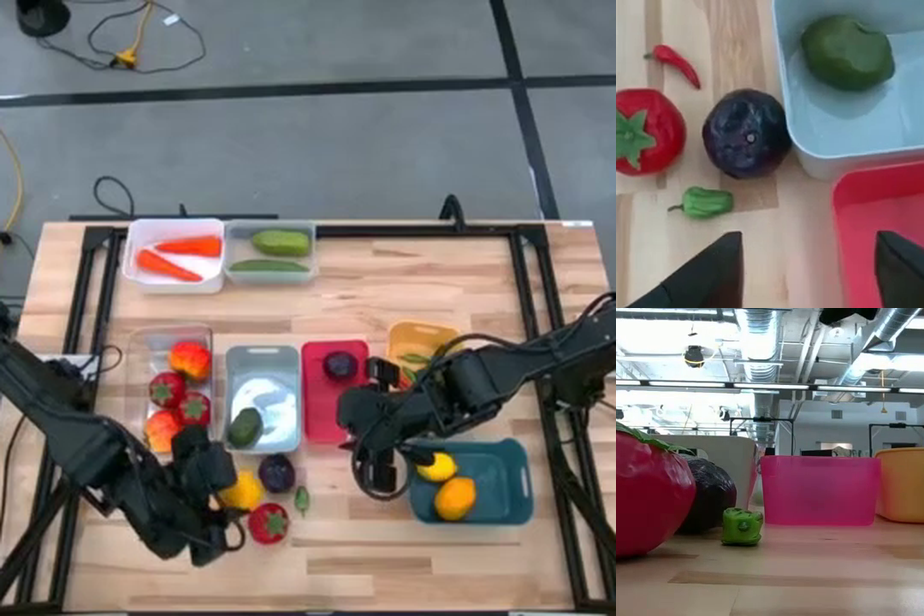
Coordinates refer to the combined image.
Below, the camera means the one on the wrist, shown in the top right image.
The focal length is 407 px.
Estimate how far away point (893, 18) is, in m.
0.335
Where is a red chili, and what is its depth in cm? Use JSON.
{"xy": [676, 65], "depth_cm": 35.4}
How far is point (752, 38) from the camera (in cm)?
36.6
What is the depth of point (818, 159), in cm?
25.0
